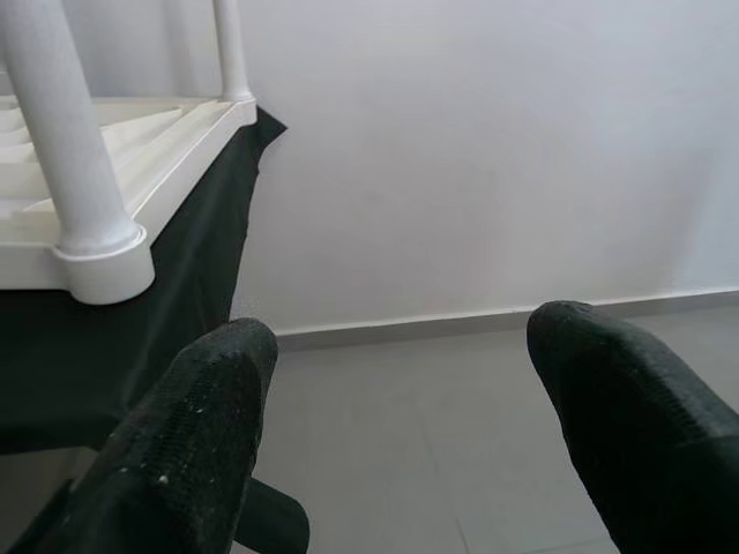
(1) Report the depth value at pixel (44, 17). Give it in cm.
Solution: 23.2 centimeters
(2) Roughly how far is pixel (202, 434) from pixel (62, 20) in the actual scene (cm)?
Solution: 27.7 centimeters
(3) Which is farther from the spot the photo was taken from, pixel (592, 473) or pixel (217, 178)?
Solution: pixel (217, 178)
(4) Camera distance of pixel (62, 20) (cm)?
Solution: 24.3 centimeters
